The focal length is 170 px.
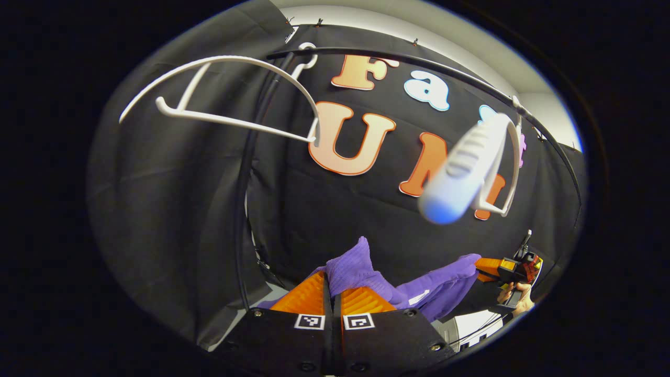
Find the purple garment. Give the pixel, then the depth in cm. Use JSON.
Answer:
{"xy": [360, 265], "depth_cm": 11.8}

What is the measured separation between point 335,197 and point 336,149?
22.0cm

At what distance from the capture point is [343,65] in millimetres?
516

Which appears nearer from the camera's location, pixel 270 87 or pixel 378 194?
pixel 270 87

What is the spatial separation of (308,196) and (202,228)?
492mm

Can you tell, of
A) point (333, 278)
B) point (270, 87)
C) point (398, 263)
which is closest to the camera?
point (333, 278)

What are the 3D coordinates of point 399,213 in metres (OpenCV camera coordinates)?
(0.276, 0.108, 0.675)

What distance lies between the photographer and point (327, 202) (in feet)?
2.30

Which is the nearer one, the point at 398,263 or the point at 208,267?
the point at 208,267

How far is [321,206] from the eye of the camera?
712 mm

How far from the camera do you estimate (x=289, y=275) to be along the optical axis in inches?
35.15

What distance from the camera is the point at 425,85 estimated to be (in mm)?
510

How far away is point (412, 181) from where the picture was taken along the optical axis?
0.62 meters

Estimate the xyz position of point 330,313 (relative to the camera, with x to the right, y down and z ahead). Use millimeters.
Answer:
(-2, 79, 72)

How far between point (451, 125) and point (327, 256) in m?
0.92

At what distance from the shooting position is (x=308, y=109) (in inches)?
23.39

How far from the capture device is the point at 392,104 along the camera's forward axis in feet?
1.79

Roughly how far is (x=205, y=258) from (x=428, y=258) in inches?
43.59

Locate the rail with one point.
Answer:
(419, 62)
